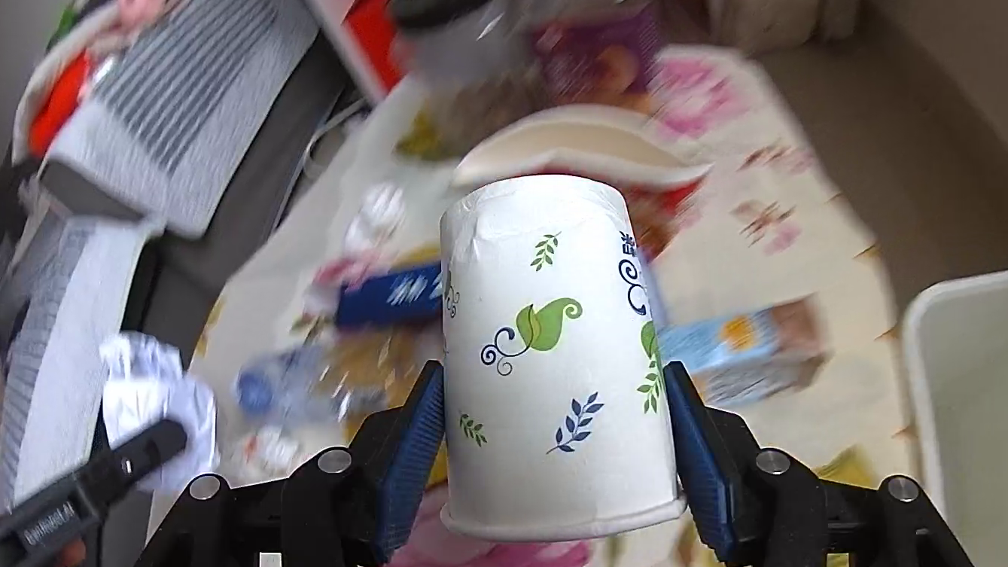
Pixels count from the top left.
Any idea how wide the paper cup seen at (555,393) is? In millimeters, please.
51 millimeters

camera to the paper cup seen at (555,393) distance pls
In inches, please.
3.8 inches

